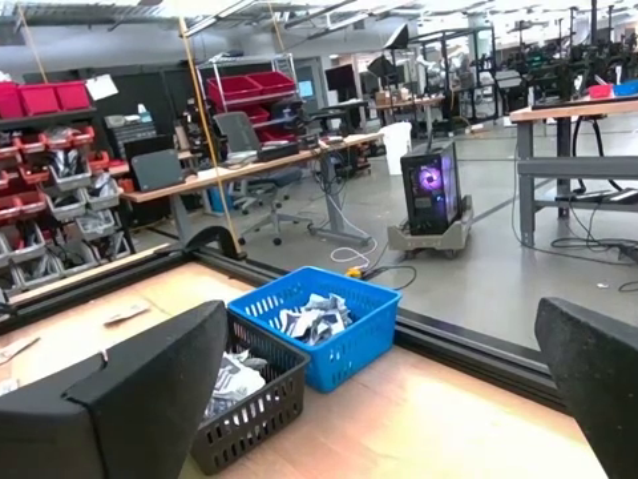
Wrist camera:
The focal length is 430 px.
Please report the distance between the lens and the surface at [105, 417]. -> 0.2 feet
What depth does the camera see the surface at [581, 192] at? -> 7.9 feet
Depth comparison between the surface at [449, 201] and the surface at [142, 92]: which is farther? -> the surface at [142, 92]
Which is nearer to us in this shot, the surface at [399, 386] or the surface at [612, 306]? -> the surface at [399, 386]
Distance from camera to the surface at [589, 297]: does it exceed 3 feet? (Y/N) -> Y
